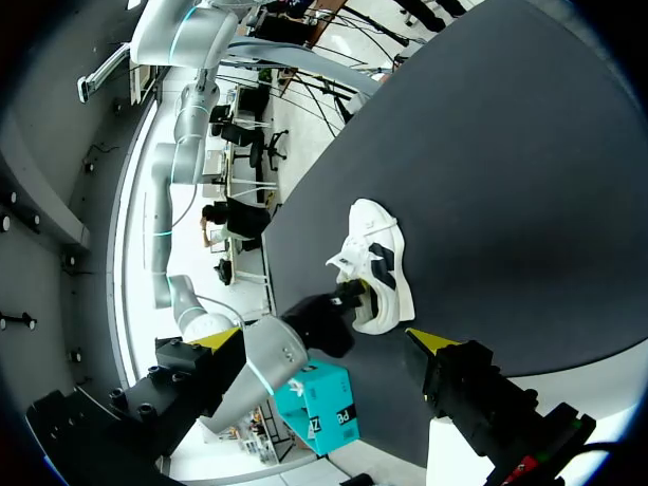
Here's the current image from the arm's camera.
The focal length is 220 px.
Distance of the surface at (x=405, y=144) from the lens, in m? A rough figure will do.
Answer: 0.42 meters.
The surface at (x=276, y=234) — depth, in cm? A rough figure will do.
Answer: 110 centimeters.
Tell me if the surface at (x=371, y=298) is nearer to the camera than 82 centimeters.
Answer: Yes.
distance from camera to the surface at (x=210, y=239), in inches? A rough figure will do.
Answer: 93 inches.
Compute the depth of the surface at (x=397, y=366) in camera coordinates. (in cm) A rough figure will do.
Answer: 44 centimeters.
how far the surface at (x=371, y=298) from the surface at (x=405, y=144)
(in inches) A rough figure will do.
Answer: 13 inches.
